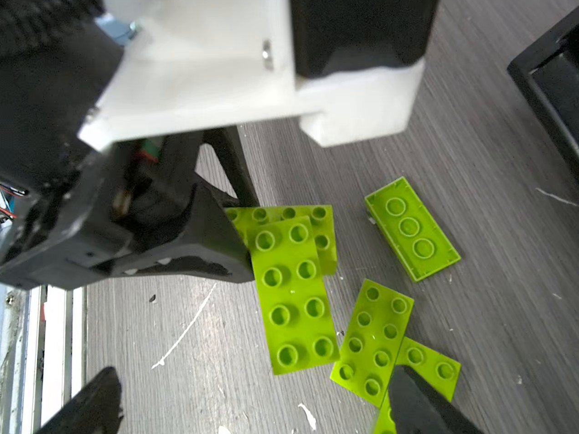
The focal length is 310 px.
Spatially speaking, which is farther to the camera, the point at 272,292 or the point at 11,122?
the point at 272,292

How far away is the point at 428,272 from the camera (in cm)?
21.2

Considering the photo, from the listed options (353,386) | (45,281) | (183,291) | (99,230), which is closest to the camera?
(99,230)

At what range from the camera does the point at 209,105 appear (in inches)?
2.99

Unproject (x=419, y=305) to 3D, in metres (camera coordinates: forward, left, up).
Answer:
(0.220, -0.086, -0.056)

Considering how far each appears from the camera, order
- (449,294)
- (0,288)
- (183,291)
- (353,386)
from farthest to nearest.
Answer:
(0,288)
(183,291)
(449,294)
(353,386)

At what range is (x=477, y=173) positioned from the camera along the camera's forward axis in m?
0.238

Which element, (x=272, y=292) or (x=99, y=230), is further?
(x=272, y=292)

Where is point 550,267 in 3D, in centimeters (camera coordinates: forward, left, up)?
(21.3, -16.3, -2.9)

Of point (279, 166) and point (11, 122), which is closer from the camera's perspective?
point (11, 122)

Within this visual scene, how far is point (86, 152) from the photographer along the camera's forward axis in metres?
0.087

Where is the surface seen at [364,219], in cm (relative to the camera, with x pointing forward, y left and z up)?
(24.4, -5.6, -0.2)

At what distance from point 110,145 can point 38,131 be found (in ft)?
0.069

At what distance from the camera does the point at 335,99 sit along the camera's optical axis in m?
0.076

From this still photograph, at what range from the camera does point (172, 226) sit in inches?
3.82

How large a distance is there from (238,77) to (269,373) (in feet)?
0.657

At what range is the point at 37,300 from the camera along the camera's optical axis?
27.5 cm

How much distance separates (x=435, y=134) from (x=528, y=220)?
8.2cm

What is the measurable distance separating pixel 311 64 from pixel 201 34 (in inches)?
1.29

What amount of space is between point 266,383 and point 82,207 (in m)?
0.191

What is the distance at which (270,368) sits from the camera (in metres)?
0.224

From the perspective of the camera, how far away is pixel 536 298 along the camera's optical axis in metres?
0.209

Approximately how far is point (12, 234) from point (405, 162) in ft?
0.804
